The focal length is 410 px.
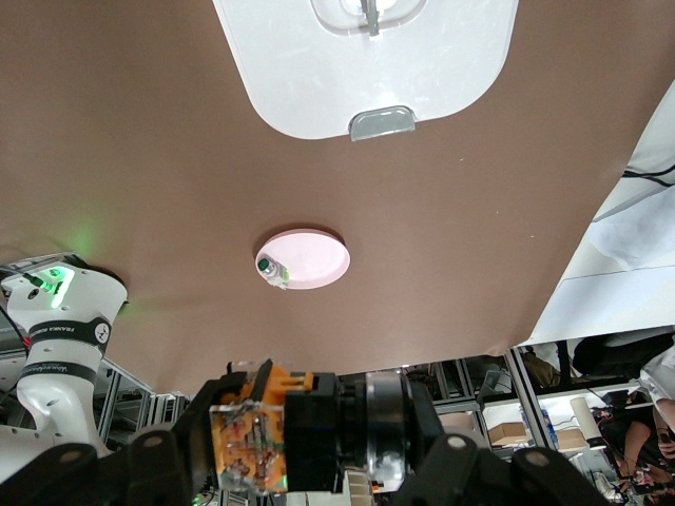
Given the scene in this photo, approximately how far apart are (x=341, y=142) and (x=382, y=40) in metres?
0.268

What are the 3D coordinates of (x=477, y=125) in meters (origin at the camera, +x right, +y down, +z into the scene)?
(0.202, -0.195, 0.604)

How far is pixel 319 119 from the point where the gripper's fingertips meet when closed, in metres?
0.302

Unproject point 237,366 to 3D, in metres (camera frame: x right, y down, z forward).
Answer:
(-0.038, 0.040, 0.151)

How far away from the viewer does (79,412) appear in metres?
0.665

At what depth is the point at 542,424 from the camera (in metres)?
1.161

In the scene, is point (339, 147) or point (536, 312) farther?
point (536, 312)

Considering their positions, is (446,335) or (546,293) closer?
(546,293)

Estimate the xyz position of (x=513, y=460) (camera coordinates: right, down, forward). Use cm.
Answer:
(4.5, 5.3, 10.6)

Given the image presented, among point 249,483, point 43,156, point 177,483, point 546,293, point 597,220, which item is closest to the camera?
point 177,483

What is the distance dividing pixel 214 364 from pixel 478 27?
3.610 feet

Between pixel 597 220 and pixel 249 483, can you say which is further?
pixel 597 220

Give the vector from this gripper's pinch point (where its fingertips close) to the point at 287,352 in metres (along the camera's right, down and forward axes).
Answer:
(-0.143, 0.210, 1.007)

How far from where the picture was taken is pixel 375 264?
33.99 inches

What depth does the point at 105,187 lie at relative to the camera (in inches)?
24.74

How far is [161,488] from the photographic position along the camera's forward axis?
0.283 feet

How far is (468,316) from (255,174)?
73.1cm

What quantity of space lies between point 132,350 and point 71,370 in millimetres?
418

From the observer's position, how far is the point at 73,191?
628 mm

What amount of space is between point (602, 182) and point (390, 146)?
0.412 meters

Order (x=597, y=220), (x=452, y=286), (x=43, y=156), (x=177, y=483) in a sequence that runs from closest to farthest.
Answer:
(x=177, y=483)
(x=43, y=156)
(x=597, y=220)
(x=452, y=286)

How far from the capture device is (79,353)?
2.280 feet

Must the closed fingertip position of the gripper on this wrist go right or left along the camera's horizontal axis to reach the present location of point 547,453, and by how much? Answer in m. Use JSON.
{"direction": "right", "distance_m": 0.063}

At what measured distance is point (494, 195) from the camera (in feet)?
2.392

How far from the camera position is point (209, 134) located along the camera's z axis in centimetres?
57.1

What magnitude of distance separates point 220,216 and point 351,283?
33.5 cm

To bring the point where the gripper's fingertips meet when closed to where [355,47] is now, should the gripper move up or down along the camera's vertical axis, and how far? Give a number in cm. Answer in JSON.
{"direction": "up", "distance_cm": 23.9}
